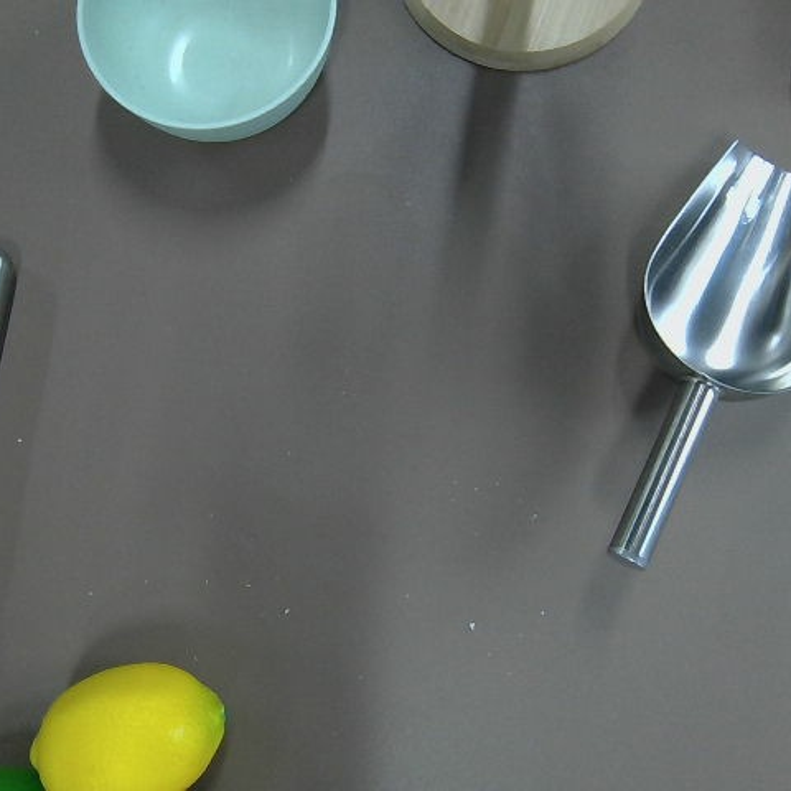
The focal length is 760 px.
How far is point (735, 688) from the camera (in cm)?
38.6
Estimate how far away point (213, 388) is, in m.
0.420
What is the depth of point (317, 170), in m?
0.435
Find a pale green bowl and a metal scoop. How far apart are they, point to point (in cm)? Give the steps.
Pale green bowl: at (213, 70), depth ≈ 43.8 cm
Metal scoop: at (748, 271), depth ≈ 39.2 cm
Difference in the image plane ≈ 31.2 cm
Depth difference = 43.8 - 39.2 = 4.6 cm
Total distance = √(difference in the image plane² + depth difference²) = √(31.2² + 4.6²) = 31.5 cm
